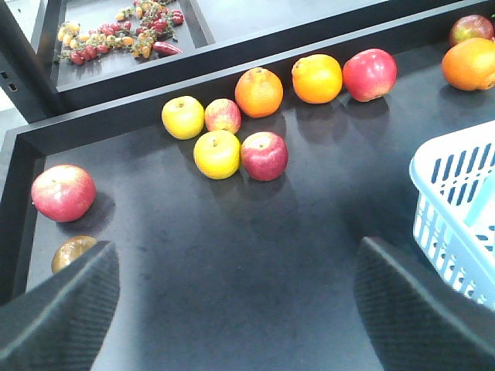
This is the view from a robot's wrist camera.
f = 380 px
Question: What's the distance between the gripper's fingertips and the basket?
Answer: 17.0 in away.

